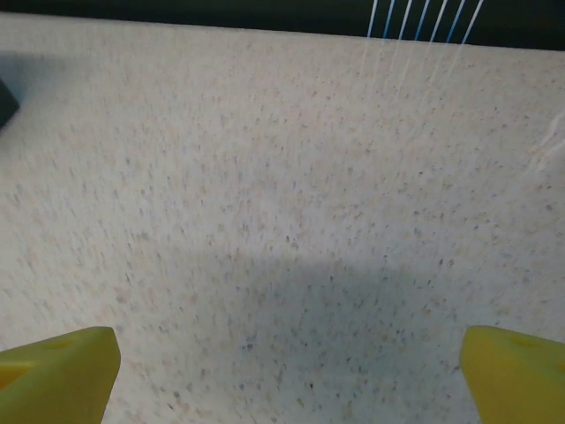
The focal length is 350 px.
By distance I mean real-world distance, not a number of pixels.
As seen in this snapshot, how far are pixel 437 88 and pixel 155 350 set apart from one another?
330mm

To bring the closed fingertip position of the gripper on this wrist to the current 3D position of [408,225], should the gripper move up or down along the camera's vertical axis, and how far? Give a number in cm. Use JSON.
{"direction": "up", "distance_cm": 2.8}

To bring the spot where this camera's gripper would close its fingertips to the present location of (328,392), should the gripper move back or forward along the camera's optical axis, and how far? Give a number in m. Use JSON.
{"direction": "forward", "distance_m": 0.084}

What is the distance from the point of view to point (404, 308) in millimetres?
203

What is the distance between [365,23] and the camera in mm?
399

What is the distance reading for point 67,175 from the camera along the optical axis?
260 mm

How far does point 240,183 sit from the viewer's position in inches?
10.19

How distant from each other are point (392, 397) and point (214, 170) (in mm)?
191

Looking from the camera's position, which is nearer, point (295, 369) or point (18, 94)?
point (295, 369)

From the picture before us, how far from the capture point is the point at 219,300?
0.671ft

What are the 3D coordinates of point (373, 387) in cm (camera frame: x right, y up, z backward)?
(4.7, -8.9, -17.8)

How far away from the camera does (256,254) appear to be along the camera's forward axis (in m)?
0.22

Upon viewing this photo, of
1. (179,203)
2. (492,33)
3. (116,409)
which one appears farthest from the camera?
(492,33)

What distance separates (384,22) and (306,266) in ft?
1.07

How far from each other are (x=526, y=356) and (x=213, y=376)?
0.15 m

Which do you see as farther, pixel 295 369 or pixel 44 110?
pixel 44 110

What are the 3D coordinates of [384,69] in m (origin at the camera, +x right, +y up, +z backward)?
(0.103, 0.150, -0.353)

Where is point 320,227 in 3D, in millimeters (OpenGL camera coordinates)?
(25, -8, -237)

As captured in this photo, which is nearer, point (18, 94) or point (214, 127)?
point (214, 127)

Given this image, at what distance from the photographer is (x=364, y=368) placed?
18.4cm

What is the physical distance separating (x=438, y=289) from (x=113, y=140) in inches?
10.57

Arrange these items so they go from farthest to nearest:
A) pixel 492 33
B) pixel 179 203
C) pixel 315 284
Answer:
pixel 492 33
pixel 179 203
pixel 315 284

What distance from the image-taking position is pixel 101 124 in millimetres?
296

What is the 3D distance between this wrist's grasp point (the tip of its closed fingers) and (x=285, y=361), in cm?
10.2

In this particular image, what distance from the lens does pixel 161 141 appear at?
11.19 inches

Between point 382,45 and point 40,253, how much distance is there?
1.241 ft

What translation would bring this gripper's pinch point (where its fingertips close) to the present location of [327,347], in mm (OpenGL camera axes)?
(23, -38, -97)
